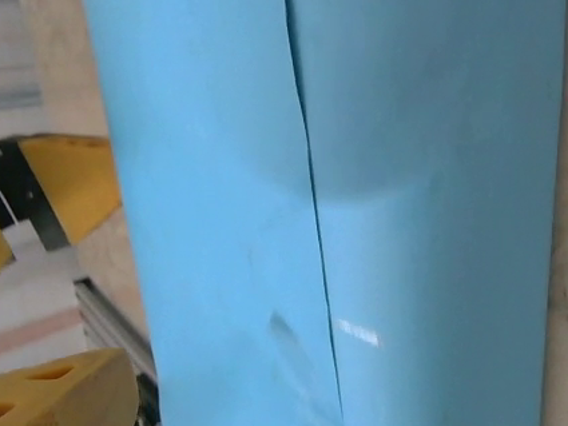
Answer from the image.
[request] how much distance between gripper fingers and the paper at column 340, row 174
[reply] about 4.1 centimetres
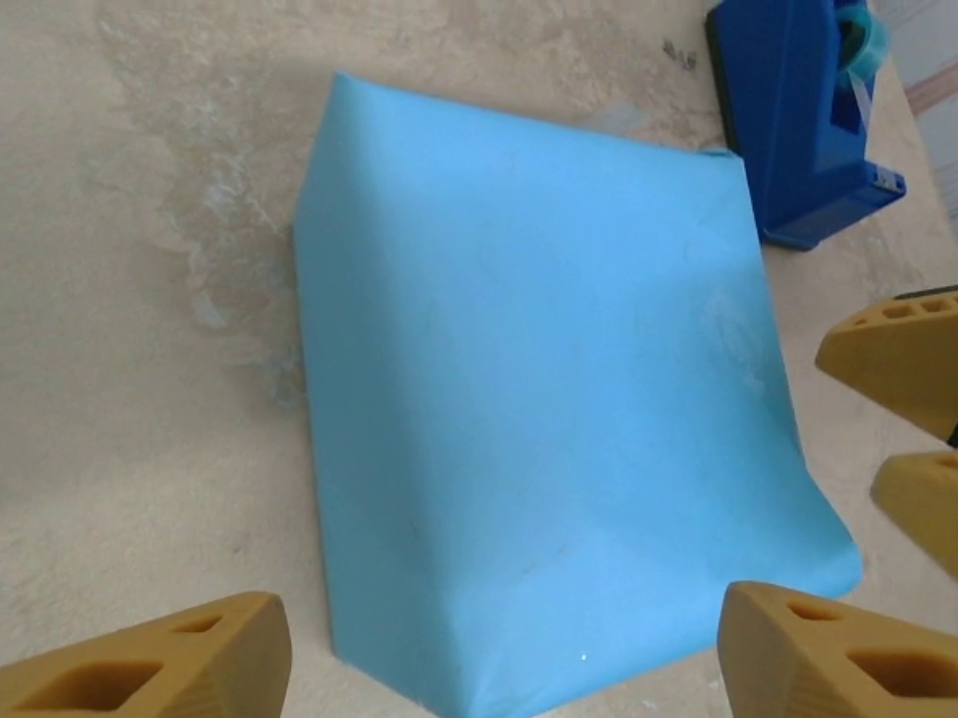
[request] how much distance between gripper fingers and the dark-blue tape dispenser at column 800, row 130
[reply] about 34.0 centimetres
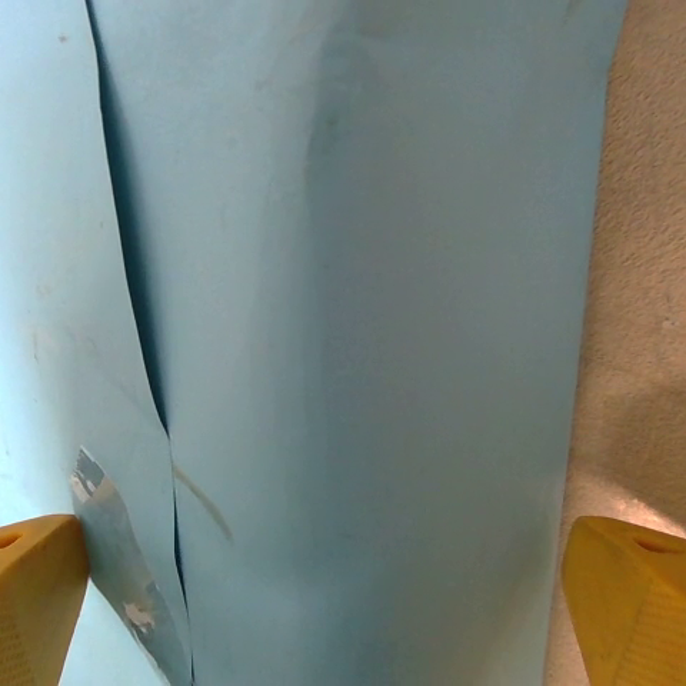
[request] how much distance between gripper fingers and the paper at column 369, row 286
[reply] about 5.2 centimetres
